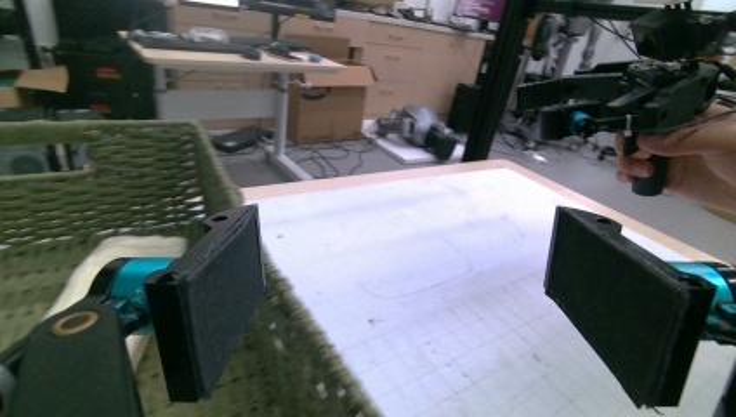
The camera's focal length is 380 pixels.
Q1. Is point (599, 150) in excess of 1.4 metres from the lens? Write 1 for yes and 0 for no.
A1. 1

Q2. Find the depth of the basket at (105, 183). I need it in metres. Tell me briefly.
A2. It's 0.35 metres away.

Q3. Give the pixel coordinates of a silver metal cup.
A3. I can't find the silver metal cup in this picture.

